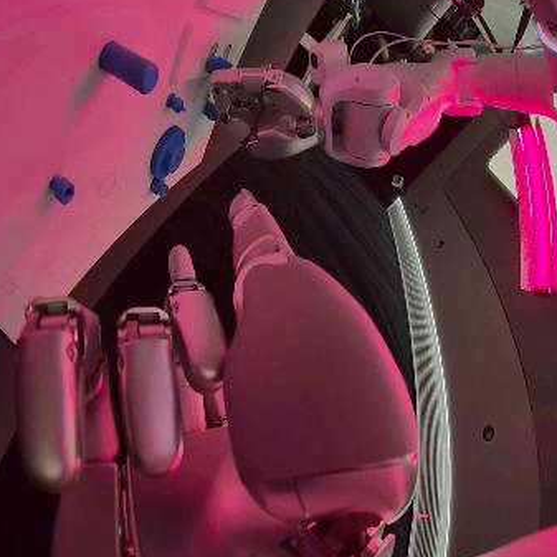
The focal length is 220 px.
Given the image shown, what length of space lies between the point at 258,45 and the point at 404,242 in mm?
2625

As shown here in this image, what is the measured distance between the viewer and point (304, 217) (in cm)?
122.1

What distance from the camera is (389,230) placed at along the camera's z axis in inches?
103.50

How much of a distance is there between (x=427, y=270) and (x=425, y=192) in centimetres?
112.4

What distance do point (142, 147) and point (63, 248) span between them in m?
0.118

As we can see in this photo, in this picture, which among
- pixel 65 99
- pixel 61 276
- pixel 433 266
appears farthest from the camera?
pixel 433 266

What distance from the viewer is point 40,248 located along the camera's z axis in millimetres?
106

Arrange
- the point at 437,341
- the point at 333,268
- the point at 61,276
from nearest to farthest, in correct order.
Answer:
the point at 61,276 → the point at 333,268 → the point at 437,341

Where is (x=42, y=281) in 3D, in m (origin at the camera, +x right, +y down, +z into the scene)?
(-0.201, -0.002, 0.121)

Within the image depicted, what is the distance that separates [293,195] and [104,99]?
1.195 meters

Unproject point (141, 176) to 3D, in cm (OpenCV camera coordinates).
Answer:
(-15.8, -10.1, 22.2)

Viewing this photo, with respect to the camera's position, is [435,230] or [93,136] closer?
[93,136]

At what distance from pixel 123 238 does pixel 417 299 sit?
7.248 ft

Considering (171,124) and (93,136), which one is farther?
(171,124)

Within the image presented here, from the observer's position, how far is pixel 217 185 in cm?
84.0

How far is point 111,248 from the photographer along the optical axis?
24.9 cm

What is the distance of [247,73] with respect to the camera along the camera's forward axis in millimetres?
209

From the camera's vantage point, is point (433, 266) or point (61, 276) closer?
point (61, 276)

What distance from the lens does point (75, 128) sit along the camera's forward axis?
9.2 cm

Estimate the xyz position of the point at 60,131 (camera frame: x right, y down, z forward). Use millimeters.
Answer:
(-125, -75, 81)

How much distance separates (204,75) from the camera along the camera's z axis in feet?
0.696

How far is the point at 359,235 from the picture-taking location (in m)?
1.715

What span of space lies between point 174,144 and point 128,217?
9.6 centimetres
